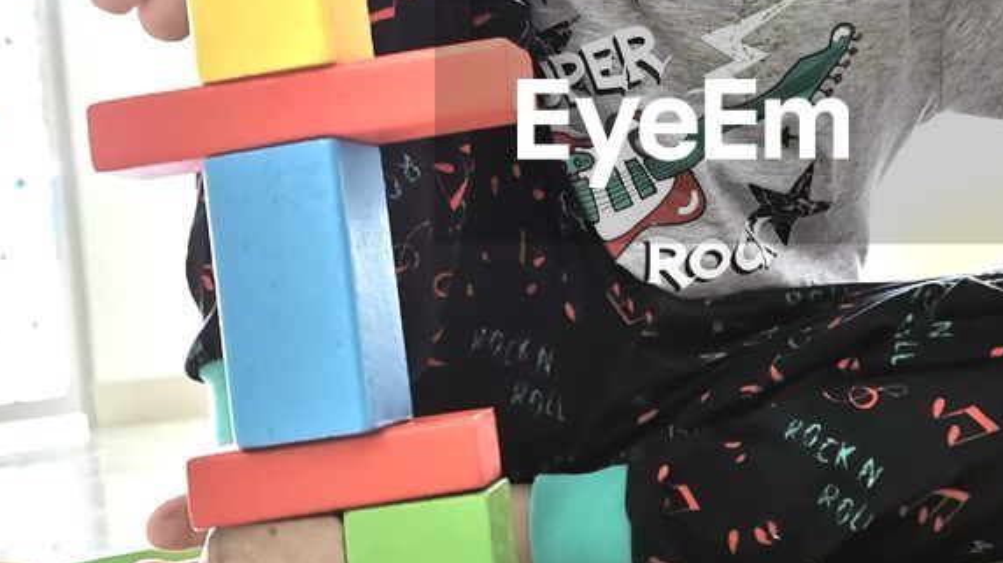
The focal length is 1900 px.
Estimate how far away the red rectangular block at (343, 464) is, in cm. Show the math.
Edge pixels: (185, 496), (499, 448)
Physical size ≈ 8.6 cm
Apparent size = √((499 - 185)² + (496 - 448)²) = 318 px
Distance from the camera = focal length · physical size / apparent size = 1900 · 8.6 / 318 = 51.4 cm
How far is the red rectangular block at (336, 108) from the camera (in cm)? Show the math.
Edge pixels: (88, 145), (529, 75)
Physical size ≈ 12.2 cm
Apparent size = √((529 - 88)² + (145 - 75)²) = 447 px
Distance from the camera = focal length · physical size / apparent size = 1900 · 12.2 / 447 = 51.9 cm
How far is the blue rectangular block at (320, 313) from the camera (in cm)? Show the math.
Edge pixels: (289, 144), (322, 441)
Physical size ≈ 8.1 cm
Apparent size = √((322 - 289)² + (441 - 144)²) = 299 px
Distance from the camera = focal length · physical size / apparent size = 1900 · 8.1 / 299 = 51.5 cm
